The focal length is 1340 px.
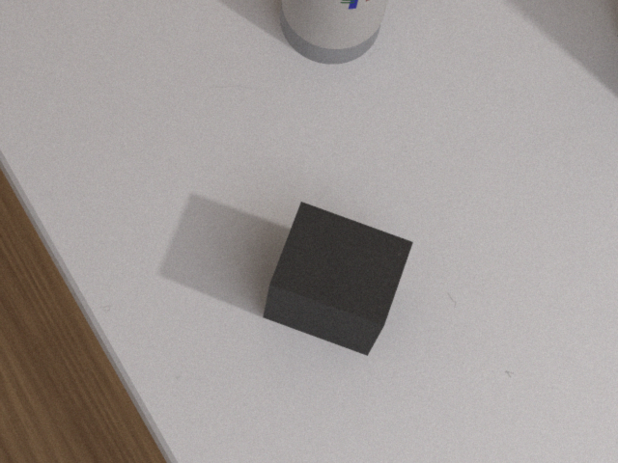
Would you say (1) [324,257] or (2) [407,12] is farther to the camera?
(2) [407,12]

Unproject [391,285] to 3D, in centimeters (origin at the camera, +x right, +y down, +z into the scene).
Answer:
(3.1, 2.0, 49.6)

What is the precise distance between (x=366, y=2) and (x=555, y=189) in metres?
0.116

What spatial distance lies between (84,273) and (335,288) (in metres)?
0.109

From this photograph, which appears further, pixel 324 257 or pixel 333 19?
pixel 333 19

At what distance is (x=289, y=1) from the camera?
0.549 metres

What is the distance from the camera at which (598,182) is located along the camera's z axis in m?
0.569

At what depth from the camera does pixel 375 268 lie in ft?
1.631

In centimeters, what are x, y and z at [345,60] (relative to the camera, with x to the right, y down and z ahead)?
(1.5, -7.3, 57.4)

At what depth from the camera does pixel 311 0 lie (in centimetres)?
52.9

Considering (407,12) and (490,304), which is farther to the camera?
(407,12)

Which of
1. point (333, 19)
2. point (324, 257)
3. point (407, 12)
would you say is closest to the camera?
point (324, 257)

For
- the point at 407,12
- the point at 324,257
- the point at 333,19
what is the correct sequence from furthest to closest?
the point at 407,12 → the point at 333,19 → the point at 324,257

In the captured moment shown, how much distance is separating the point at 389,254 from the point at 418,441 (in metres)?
0.080

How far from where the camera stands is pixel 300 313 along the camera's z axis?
514 millimetres

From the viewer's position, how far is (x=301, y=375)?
0.532m

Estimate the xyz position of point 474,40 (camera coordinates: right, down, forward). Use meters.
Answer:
(0.072, -0.083, 0.585)

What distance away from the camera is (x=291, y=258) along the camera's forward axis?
0.496 metres

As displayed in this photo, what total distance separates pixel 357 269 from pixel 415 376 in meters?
0.064

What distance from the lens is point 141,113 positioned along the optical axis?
1.842 ft

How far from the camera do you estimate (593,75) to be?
1.919 ft

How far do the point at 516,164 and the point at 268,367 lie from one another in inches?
5.40

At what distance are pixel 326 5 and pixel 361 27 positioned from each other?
0.026 metres
